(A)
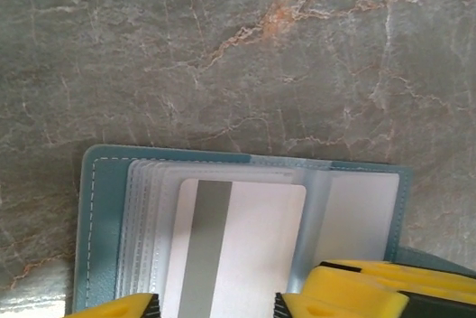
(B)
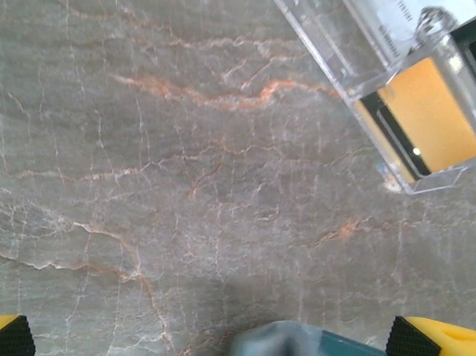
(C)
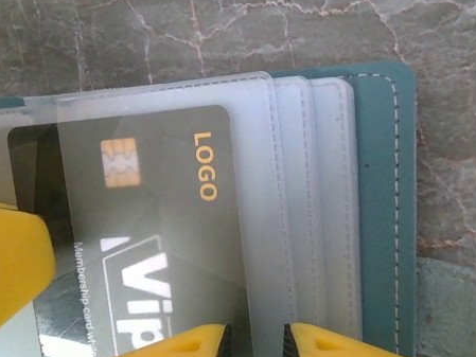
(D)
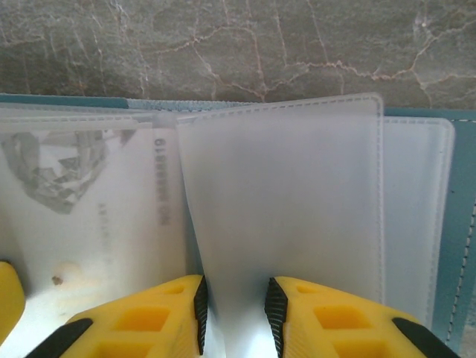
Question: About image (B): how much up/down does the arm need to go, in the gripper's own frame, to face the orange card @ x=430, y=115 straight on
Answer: Up: 0.5 in.

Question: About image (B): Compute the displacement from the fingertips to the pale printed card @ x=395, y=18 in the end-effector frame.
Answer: Right: 4.8 in; up: 3.0 in; forward: 7.9 in.

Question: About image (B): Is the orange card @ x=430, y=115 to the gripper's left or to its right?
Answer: Right.

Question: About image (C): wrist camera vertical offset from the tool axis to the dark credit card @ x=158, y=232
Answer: Up: 0.8 in.

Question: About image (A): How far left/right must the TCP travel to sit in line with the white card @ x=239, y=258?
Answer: Right: 0.3 in.

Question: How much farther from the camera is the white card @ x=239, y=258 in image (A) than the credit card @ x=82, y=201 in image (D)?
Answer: 1.6 in.

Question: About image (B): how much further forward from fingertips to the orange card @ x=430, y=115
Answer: 7.6 in.

